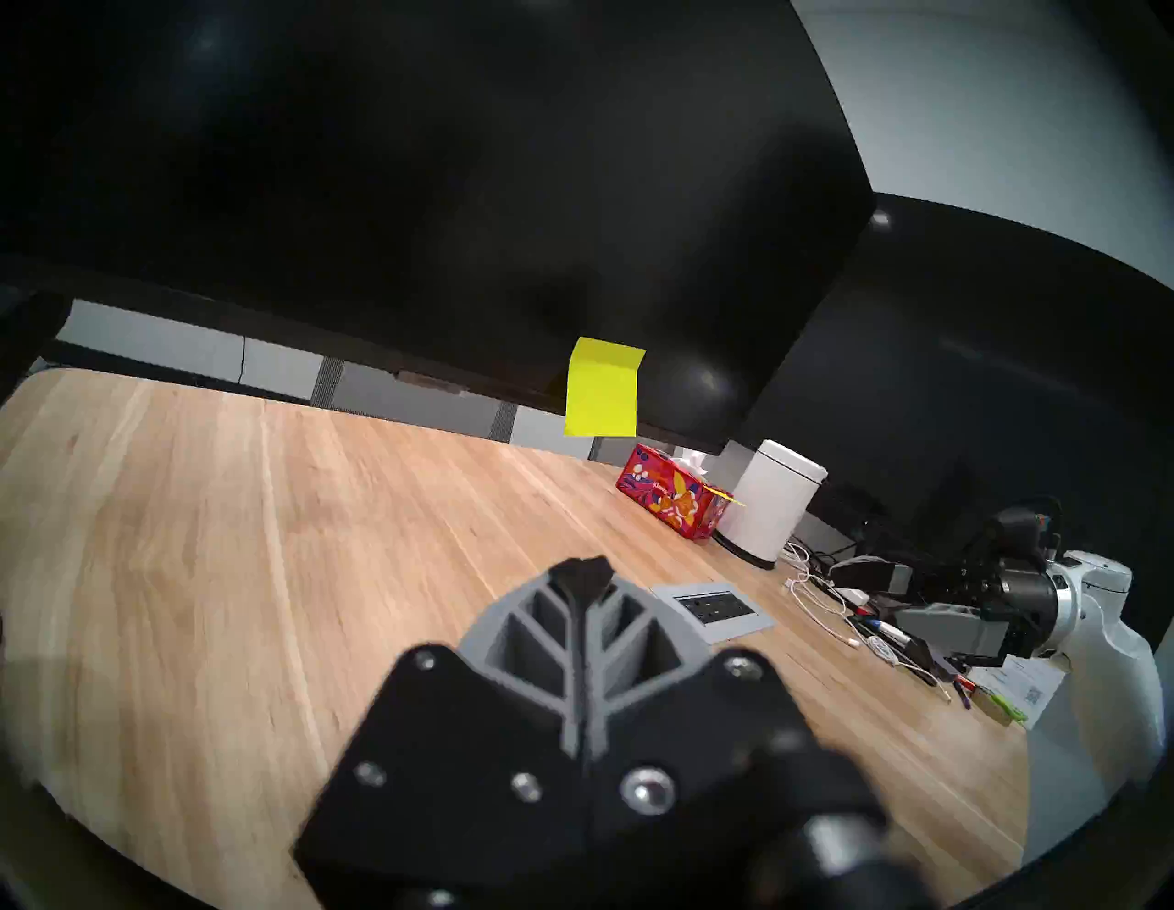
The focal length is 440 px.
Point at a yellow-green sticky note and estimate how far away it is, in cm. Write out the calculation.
Pixel: (601, 380)
Endpoints: (598, 435), (609, 342)
Apparent span = √((609 − 598)² + (435 − 342)²) = 94 px
True span ≈ 7.6 cm
Distance from the camera = focal length × true span / apparent span = 440 × 7.6 / 94 = 35.6 cm
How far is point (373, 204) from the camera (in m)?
0.192
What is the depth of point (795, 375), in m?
1.403
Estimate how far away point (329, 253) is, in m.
0.193
